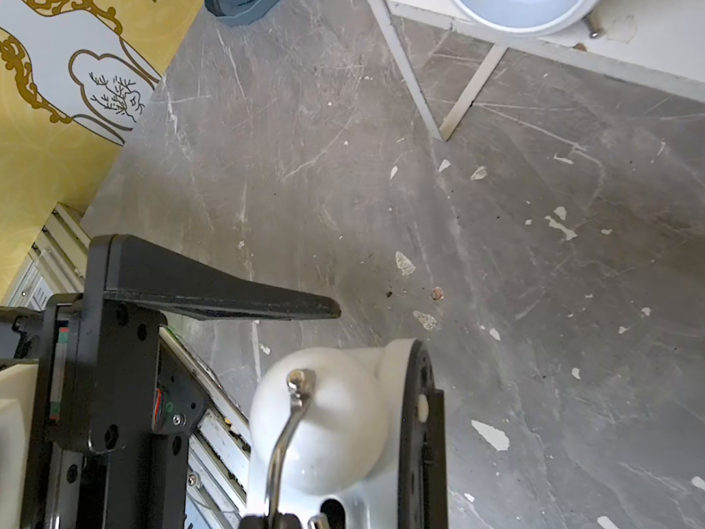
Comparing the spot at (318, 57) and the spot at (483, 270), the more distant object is the spot at (318, 57).
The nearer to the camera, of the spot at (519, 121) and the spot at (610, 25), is the spot at (610, 25).
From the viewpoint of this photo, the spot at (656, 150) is 37 centimeters away.
